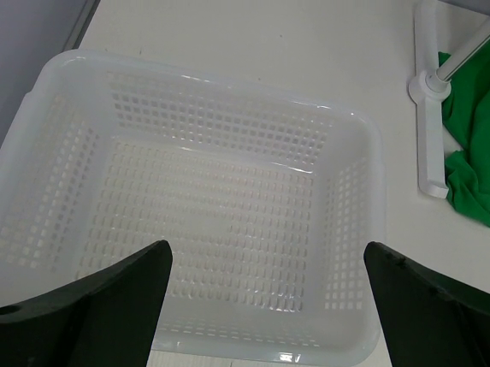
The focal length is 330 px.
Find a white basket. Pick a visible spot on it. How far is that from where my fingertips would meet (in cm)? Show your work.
Where the fingertips would meet: pixel (270, 251), depth ~ 14.9 cm
White basket: pixel (351, 215), depth ~ 36.2 cm
Forward = object depth - fingertip depth = 36.2 - 14.9 = 21.3 cm
Right of the fingertips ~ 8.5 cm
Down from the fingertips ~ -1.2 cm
Total distance = sqrt(forward**2 + right**2 + down**2) = sqrt(21.3**2 + 8.5**2 + (-1.2)**2) = 23.0 cm
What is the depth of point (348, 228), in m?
0.360
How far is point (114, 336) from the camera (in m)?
0.096
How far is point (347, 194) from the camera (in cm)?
37.7
